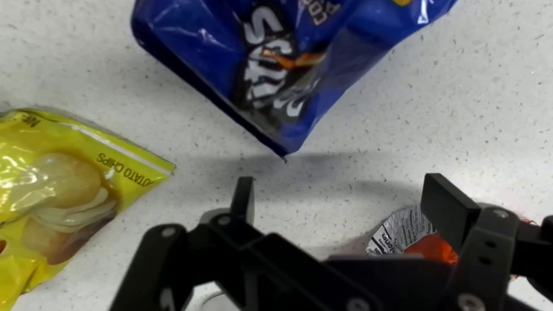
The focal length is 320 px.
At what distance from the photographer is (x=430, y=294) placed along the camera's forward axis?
0.08m

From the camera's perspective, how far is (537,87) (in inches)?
7.27

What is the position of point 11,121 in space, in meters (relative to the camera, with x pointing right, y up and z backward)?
(-0.131, 0.017, -0.156)

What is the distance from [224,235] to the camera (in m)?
0.11

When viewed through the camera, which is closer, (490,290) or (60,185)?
(490,290)

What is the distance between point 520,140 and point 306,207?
143 mm

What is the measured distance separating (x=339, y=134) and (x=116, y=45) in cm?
13.2

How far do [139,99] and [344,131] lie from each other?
12.0 centimetres

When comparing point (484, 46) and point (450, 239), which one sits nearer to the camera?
point (450, 239)

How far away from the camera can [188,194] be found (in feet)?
0.69

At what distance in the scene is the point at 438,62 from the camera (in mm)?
175

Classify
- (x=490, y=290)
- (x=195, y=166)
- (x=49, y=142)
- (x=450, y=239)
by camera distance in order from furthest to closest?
(x=195, y=166), (x=49, y=142), (x=450, y=239), (x=490, y=290)

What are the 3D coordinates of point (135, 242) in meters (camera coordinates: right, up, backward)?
(-0.103, -0.062, -0.228)

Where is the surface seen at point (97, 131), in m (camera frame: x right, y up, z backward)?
(-0.100, 0.014, -0.176)

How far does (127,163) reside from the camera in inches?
7.21

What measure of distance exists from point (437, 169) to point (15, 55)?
0.826 feet

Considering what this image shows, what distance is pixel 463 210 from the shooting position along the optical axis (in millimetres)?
127

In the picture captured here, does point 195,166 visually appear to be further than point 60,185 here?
Yes

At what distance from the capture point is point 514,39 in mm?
171

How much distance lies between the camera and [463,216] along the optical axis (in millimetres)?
127

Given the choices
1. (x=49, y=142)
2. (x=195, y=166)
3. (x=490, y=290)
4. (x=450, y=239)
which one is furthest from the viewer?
(x=195, y=166)

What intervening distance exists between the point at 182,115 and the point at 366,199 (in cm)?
13.2

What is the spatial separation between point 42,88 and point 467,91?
0.24 meters
